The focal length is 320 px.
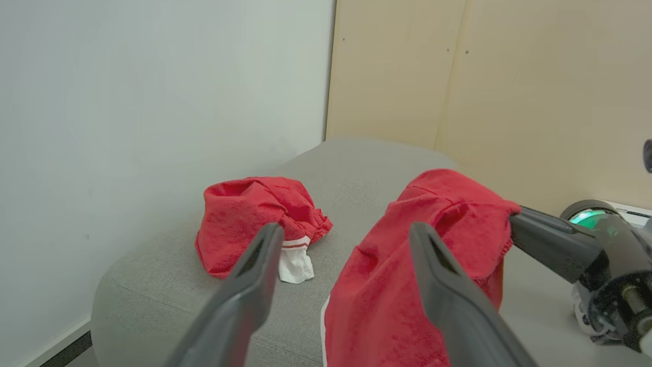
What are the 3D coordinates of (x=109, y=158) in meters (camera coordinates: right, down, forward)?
(-0.454, -0.051, 0.674)

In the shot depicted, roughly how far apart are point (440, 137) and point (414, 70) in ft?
1.027

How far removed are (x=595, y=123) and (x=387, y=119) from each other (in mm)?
823

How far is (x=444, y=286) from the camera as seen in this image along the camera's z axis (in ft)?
0.252

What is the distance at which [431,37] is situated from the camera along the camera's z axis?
4.304 feet

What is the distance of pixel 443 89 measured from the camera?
1.354m

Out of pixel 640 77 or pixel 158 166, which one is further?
pixel 640 77

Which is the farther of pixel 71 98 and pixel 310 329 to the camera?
pixel 71 98

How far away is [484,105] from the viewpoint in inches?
51.20

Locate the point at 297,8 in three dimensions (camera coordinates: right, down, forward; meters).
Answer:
(-0.105, -0.652, 1.222)

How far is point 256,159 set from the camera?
1.180 metres

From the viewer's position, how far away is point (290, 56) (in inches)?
49.14

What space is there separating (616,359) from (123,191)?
4.243 feet

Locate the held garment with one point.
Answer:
(402,298)

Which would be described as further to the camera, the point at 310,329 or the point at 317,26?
the point at 317,26

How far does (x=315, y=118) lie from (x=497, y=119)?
2.656 ft

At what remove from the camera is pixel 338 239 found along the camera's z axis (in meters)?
0.525

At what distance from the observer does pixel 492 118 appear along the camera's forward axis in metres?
1.304
